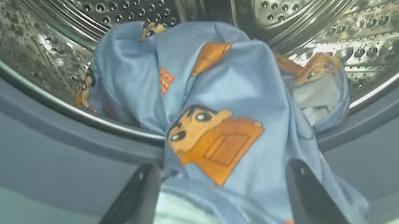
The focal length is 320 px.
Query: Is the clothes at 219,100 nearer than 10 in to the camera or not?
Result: Yep.
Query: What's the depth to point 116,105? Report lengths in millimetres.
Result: 214 mm.
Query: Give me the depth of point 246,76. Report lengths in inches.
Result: 6.5 in.
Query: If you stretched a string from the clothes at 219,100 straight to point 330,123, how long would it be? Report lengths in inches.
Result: 3.2 in.
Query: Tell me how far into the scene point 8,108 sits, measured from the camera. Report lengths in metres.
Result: 0.159 m.
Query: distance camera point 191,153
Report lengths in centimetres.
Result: 13.6 cm.
